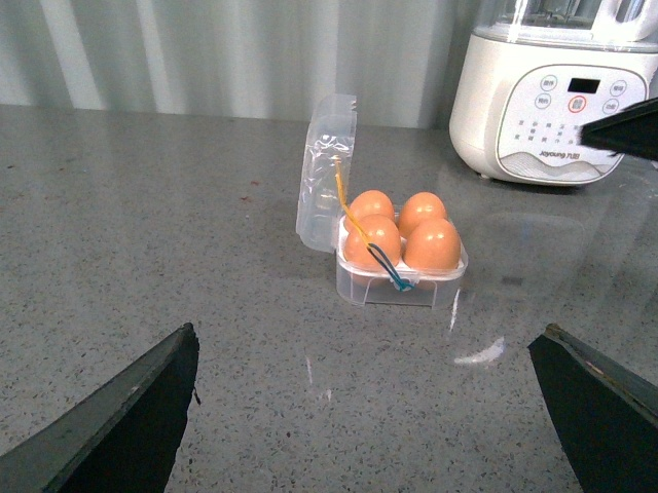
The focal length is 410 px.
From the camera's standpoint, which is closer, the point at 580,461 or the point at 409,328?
the point at 580,461

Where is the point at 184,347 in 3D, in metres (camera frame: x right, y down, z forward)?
(-0.032, 0.021, 0.091)

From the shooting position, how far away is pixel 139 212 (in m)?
0.429

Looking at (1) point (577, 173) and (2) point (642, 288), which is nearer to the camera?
(2) point (642, 288)

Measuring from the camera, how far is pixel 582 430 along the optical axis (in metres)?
0.084

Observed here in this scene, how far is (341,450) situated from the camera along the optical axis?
0.714ft

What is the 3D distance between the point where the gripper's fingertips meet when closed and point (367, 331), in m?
0.197

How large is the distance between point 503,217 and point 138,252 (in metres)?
0.383

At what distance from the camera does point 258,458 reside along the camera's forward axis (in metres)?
0.212

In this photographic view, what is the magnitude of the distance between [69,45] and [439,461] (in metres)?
0.833

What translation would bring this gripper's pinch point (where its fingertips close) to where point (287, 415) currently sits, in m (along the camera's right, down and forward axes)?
(-0.032, 0.072, 0.132)

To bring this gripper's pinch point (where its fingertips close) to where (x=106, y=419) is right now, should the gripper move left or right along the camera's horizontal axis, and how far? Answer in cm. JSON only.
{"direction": "left", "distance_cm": 4.6}

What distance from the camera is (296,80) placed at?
0.720 meters

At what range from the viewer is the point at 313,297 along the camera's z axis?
0.324 meters

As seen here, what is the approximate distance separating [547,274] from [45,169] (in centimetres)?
58.3

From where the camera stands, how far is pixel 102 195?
1.498 feet

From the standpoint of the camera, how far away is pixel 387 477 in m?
0.207

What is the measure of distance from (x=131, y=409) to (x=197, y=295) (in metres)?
0.257

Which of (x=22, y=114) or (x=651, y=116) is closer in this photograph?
(x=651, y=116)

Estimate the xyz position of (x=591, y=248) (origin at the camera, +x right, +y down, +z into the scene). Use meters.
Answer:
(0.269, -0.005, 0.416)

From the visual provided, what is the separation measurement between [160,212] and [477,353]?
0.336 meters

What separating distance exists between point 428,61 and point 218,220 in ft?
1.614

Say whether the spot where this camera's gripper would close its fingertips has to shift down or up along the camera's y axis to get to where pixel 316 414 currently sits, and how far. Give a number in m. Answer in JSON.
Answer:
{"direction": "down", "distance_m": 0.072}

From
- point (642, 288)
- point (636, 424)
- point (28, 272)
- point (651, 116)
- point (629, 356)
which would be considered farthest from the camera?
point (642, 288)

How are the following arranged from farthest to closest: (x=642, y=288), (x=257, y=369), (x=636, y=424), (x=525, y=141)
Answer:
(x=525, y=141)
(x=642, y=288)
(x=257, y=369)
(x=636, y=424)

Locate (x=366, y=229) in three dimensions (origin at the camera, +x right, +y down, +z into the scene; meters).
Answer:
(0.028, -0.017, 0.304)

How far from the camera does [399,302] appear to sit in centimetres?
31.6
